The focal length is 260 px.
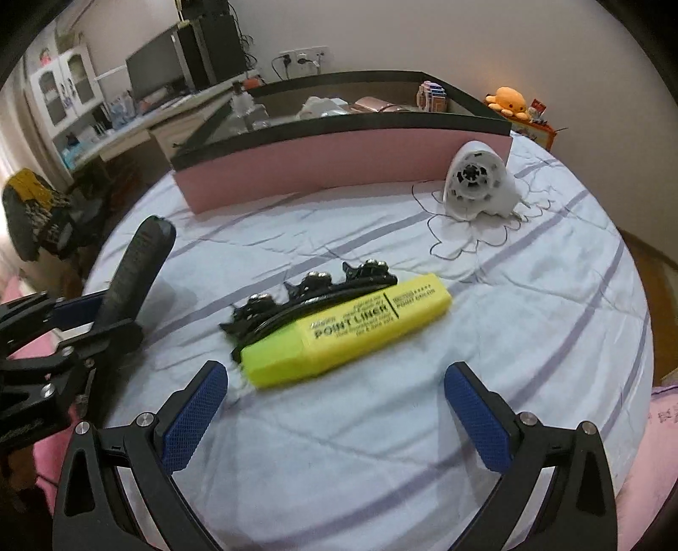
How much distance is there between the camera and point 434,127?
147mm

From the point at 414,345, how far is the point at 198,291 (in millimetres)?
124

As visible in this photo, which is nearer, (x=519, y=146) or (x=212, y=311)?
(x=212, y=311)

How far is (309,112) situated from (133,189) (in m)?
2.228

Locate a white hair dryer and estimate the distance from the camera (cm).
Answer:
[479, 187], 14.4 cm

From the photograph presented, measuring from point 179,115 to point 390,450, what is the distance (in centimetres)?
110.2

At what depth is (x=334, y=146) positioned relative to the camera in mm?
161

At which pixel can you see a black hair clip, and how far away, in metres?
(309, 297), 0.122 metres

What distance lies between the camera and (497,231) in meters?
0.143

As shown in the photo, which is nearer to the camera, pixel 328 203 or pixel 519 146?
pixel 328 203

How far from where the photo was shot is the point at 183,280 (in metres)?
0.149

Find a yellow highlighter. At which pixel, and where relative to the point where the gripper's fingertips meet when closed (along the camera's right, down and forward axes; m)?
(348,331), offset (0.004, -0.019, -0.022)

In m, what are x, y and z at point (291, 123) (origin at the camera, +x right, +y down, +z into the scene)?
(-0.029, -0.110, 0.146)

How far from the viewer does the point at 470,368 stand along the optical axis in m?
0.091

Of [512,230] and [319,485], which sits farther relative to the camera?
[512,230]

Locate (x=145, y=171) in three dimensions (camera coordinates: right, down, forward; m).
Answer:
(-1.547, -0.970, 1.550)

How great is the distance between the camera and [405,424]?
0.299ft

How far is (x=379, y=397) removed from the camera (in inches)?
3.90

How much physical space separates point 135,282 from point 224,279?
5.5 cm

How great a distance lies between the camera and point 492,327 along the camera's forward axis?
4.27 inches
